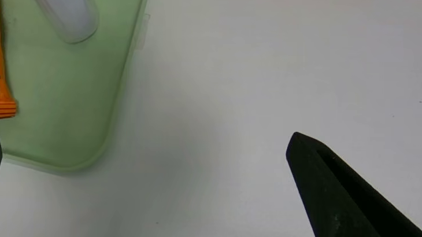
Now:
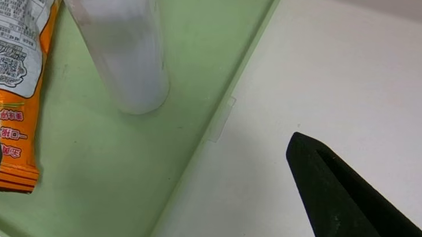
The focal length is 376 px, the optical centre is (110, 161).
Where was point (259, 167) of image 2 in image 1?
[175, 59]
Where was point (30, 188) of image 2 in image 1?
[12, 114]
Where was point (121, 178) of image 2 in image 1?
[78, 93]
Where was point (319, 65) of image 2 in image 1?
out of view
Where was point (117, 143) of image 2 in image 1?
[69, 68]
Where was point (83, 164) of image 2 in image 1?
[47, 90]
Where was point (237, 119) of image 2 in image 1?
[153, 29]
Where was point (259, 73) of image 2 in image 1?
out of view
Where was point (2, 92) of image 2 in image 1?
out of view
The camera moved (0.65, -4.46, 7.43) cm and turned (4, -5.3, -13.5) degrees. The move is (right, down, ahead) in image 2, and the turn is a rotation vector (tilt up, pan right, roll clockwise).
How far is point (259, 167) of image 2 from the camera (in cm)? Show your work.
In image 1: (175, 59)
Lens distortion: small
Corrected for the turn = (175, 59) rotated by (-4, 5.3, 13.5) degrees = (229, 107)
Shift in y = 107 - 167 = -60 px
Pixels from centre = 107 - 161 = -54 px
Depth = (focal length × move down - pixels from centre × move ahead) / shift = (376 × (-4.46) - (-54) × 7.43) / (-60) = (-1676.96 - (-401.22)) / (-60) = -1275.74 / (-60) = 21.3 cm
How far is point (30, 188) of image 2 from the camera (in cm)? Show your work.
In image 1: (12, 114)
Lens distortion: small
Corrected for the turn = (12, 114) rotated by (-4, 5.3, 13.5) degrees = (59, 124)
Shift in y = 124 - 188 = -64 px
Pixels from centre = 124 - 161 = -37 px
Depth = (focal length × move down - pixels from centre × move ahead) / shift = (376 × (-4.46) - (-37) × 7.43) / (-64) = (-1676.96 - (-274.91)) / (-64) = -1402.05 / (-64) = 21.9 cm
